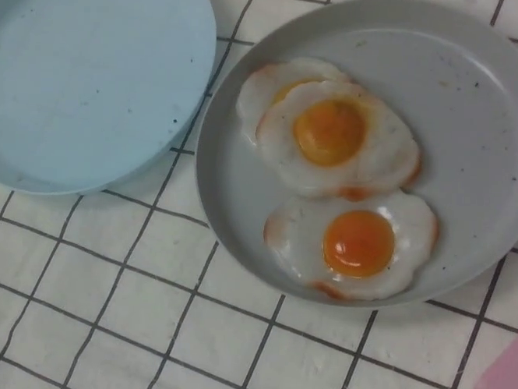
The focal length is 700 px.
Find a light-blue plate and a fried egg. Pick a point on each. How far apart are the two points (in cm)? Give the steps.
Light-blue plate: pixel (80, 68), depth ≈ 47.1 cm
Fried egg: pixel (350, 248), depth ≈ 37.3 cm
Difference in the image plane ≈ 20.0 cm
Depth difference = 47.1 - 37.3 = 9.8 cm
Distance = √(difference in the image plane² + depth difference²) = √(20.0² + 9.8²) = 22.3 cm
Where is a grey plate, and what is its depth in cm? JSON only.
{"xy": [450, 74], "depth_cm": 39.8}
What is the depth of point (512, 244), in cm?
34.3
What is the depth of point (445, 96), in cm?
39.4
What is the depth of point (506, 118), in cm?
38.1
